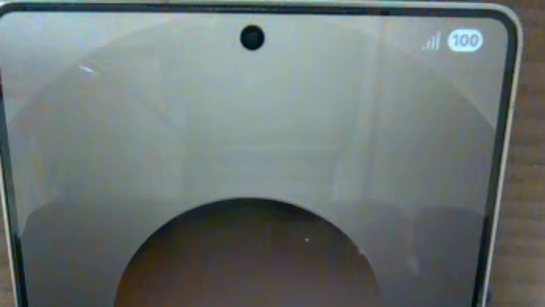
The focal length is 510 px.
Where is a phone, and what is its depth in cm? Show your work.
Location: (254, 142)
Endpoints: (10, 251), (491, 251)
Apparent size = 491 - 10 = 481 px
Real size ≈ 7.8 cm
Depth = focal length · real size / apparent size = 510 · 7.8 / 481 = 8.3 cm
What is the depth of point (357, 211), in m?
0.081
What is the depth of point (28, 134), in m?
0.075
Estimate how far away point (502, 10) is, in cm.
7.1
